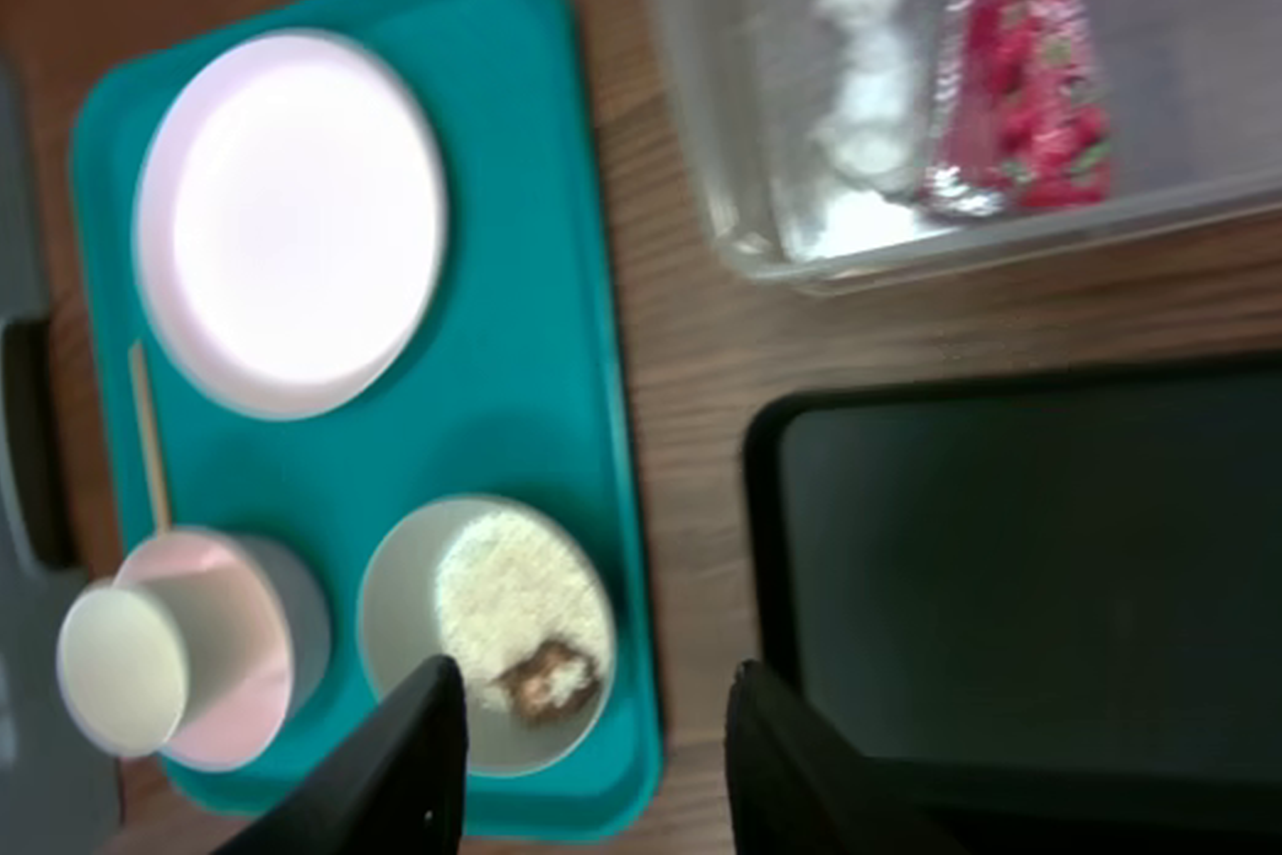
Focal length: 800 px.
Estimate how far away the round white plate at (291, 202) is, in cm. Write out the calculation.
True span ≈ 18.7 cm
Edges: (291, 33), (291, 416)
Apparent span = 416 − 33 = 383 px
Distance = focal length × true span / apparent span = 800 × 18.7 / 383 = 39.1 cm
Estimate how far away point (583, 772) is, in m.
0.378
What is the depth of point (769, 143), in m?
0.330
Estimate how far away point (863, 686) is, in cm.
33.0
